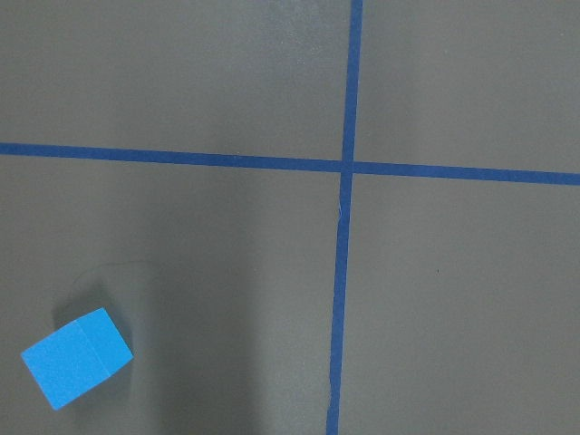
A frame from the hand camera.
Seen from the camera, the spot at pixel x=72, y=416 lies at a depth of thirty-six centimetres.
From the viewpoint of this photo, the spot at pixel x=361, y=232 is thirty-six centimetres away.
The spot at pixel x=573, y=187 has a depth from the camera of thirty-six centimetres.
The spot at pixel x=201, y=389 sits thirty-six centimetres from the camera.
